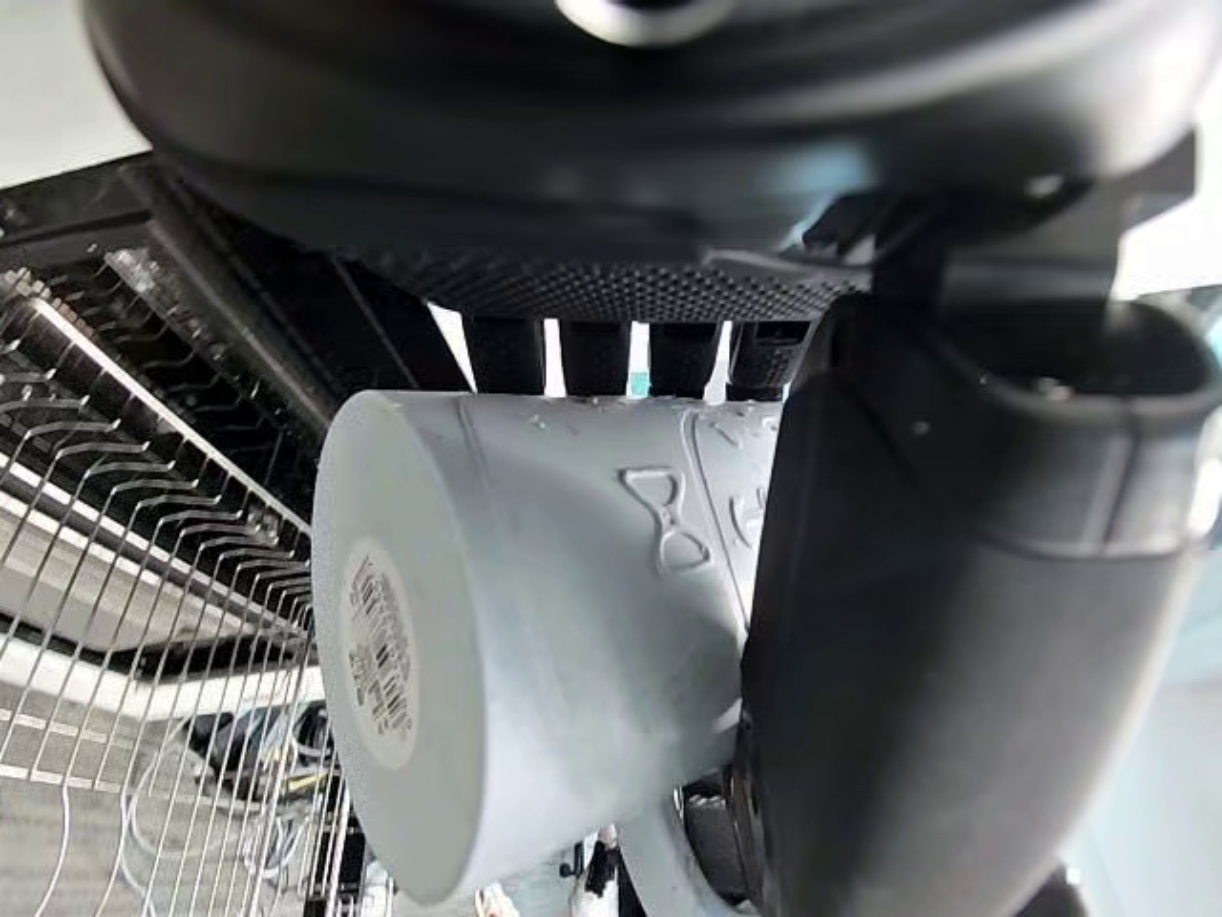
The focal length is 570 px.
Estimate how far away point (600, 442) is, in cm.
8.1
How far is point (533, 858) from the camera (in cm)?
7.2
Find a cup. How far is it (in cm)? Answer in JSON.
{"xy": [556, 650], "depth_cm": 6.7}
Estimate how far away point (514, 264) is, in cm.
6.3
